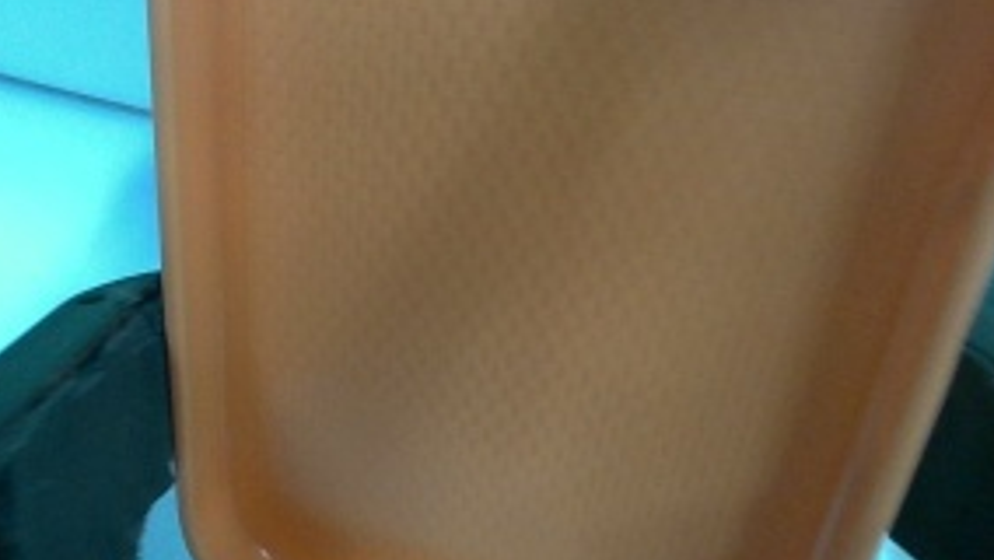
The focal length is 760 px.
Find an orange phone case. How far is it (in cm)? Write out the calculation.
Position in the image: (600, 120)
Endpoints: (169, 287), (978, 287)
Size in pixels = 978 - 169 = 809 px
Actual size ≈ 7.7 cm
Depth = focal length * actual size / size in pixels = 760 * 7.7 / 809 = 7.2 cm
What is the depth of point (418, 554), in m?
0.093
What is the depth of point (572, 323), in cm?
8.0
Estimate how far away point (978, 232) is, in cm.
6.2
